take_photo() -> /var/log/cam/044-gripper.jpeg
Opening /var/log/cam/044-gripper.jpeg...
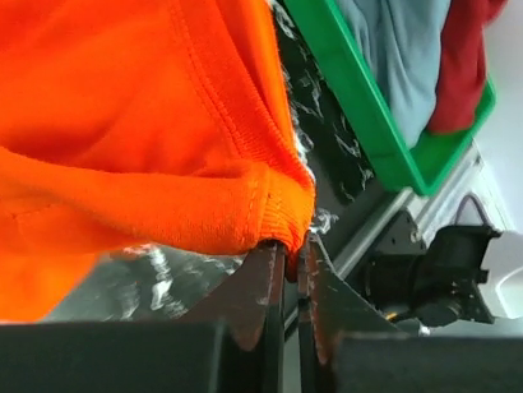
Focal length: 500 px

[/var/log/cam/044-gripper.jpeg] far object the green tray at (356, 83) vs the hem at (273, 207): the green tray
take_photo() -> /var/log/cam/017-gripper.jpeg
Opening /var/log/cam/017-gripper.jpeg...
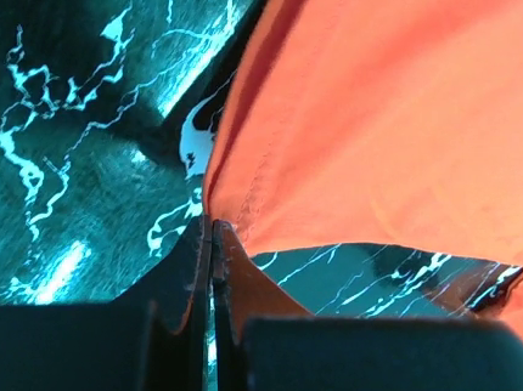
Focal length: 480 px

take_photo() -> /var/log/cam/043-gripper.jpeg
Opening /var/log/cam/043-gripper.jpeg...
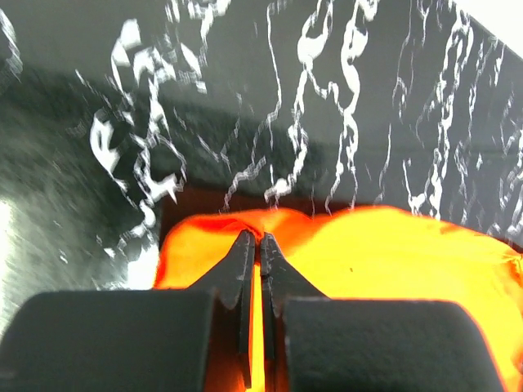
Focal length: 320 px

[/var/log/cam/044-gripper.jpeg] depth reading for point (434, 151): 0.588 m
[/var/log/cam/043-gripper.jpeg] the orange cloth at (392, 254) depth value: 0.293 m
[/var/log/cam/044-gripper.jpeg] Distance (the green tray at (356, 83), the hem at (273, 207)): 0.393 m
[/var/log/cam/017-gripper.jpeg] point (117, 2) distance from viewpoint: 0.117 m
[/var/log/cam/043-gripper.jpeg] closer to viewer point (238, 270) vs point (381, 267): point (238, 270)
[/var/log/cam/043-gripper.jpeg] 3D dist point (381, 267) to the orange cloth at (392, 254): 0.017 m
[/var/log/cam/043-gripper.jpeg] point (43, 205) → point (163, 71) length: 0.094 m
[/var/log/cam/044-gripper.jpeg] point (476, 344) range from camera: 0.033 m
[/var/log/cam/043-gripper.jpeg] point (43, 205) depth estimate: 0.157 m
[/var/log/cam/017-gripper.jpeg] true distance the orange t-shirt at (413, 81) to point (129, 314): 0.179 m
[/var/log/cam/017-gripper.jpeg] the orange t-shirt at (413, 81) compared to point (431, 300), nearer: the orange t-shirt at (413, 81)
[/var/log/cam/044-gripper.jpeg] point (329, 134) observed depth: 0.533 m
